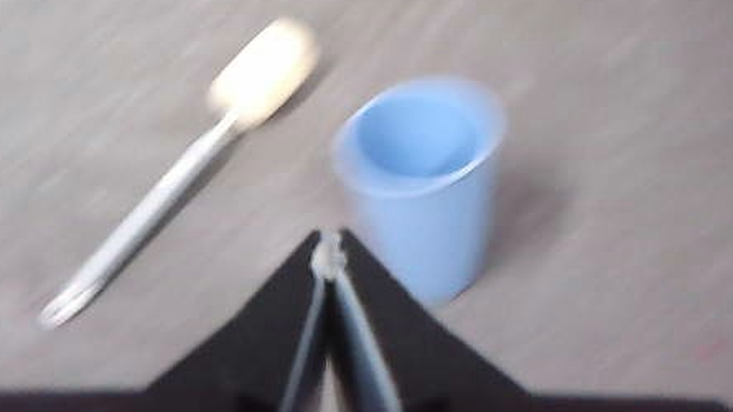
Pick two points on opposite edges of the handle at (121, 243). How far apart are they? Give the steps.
Real size ≈ 19.5 cm
Endpoints: (48, 325), (234, 120)
Size in pixels = √((234 - 48)² + (325 - 120)²) = 277 px
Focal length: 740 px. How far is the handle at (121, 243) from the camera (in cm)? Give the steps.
Distance from the camera = focal length · real size / size in pixels = 740 · 19.5 / 277 = 52.1 cm
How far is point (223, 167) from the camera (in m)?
0.564
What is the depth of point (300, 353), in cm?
9.1
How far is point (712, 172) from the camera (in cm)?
47.5
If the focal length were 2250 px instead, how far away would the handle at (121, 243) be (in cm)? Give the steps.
Distance from the camera = focal length · real size / size in pixels = 2250 · 19.5 / 277 = 158.4 cm
